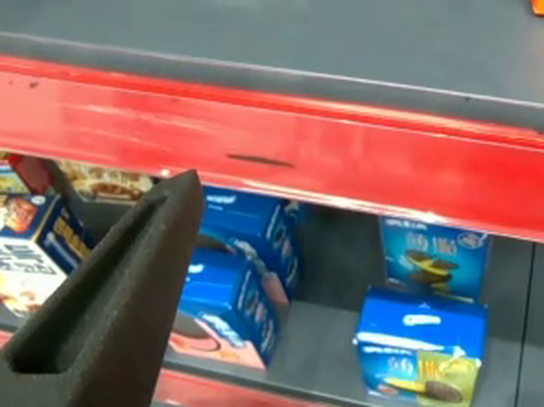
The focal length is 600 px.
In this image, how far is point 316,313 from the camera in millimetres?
621

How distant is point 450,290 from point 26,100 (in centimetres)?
43.0

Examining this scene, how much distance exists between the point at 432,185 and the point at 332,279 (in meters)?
0.435

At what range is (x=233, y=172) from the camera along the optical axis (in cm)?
24.6

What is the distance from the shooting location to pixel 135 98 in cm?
24.3

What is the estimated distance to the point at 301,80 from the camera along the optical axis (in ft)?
0.716

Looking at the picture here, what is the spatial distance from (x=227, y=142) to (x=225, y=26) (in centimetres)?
4.6

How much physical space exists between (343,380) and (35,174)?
1.361ft

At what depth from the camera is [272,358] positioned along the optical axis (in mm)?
605

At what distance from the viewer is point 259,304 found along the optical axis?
56.0 cm

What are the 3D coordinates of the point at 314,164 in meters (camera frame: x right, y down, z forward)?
(0.016, -0.014, 0.227)

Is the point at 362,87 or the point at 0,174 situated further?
the point at 0,174

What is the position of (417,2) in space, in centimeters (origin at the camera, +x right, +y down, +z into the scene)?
(5.7, -7.9, 23.1)

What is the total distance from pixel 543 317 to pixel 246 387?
301 millimetres

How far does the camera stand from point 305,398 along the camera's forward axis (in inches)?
22.83

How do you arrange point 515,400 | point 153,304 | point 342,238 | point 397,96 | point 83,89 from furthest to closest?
point 342,238 → point 515,400 → point 83,89 → point 397,96 → point 153,304

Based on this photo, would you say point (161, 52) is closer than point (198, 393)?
Yes

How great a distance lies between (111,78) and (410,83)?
114mm

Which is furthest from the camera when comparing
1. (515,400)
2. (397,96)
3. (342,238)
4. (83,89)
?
(342,238)

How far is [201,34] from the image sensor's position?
24.3 cm

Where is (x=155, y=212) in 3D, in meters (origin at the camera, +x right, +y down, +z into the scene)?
(-0.020, 0.002, 0.111)

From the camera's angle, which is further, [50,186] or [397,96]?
[50,186]

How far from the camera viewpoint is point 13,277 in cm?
63.1
